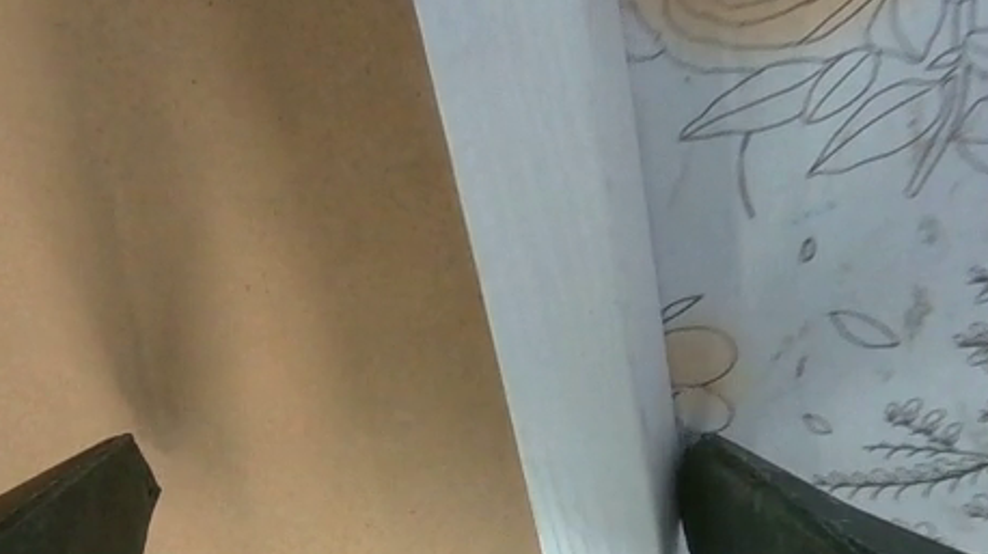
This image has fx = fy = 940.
Query: Checking alignment with the white moulding at column 527, row 218: does the arm go left or right?
a) right
b) left
Result: a
Query: Robot, how far forward along the gripper's axis is the white moulding at column 527, row 218 from your fingertips? Report lengths in cm.
Result: 1 cm
